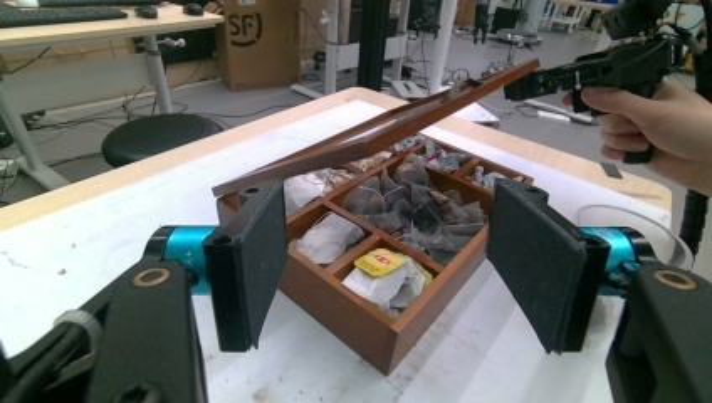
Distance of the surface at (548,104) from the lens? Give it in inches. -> 107.9 in
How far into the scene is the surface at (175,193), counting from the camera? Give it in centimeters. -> 40.1 cm
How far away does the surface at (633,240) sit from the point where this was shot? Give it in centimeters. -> 8.0 cm
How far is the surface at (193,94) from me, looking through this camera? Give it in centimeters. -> 244.2 cm
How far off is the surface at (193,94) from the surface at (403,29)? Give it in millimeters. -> 1490 mm
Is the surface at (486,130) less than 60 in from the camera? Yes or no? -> Yes
